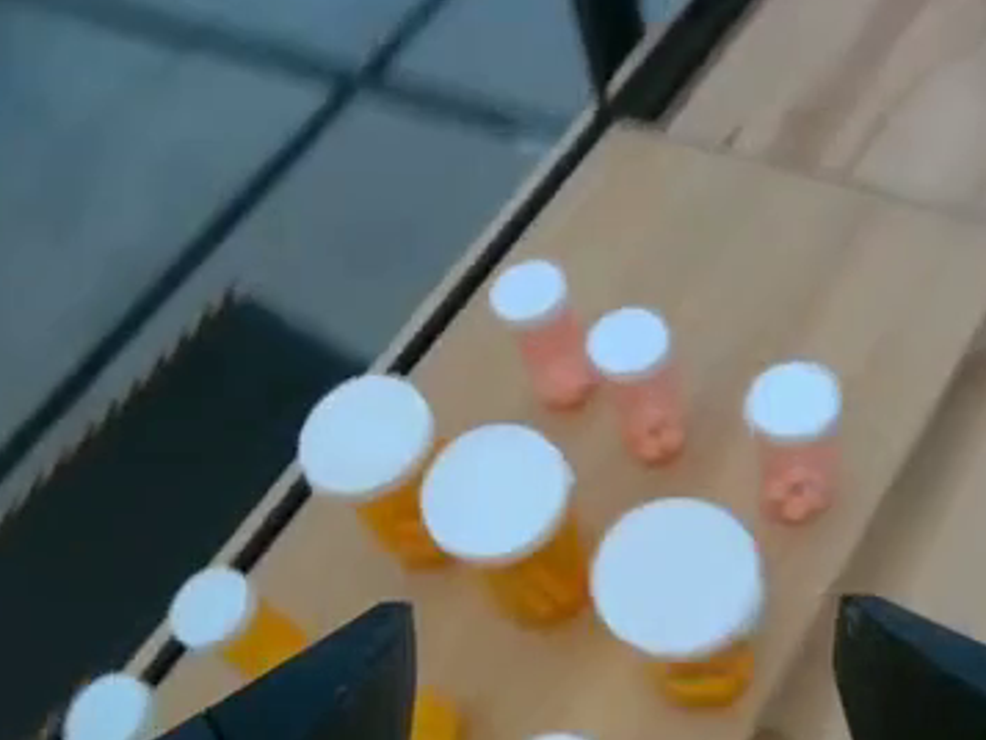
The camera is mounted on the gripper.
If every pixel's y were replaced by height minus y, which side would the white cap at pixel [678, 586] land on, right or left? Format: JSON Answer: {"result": "right"}
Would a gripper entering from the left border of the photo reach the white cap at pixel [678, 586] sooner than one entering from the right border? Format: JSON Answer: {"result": "no"}
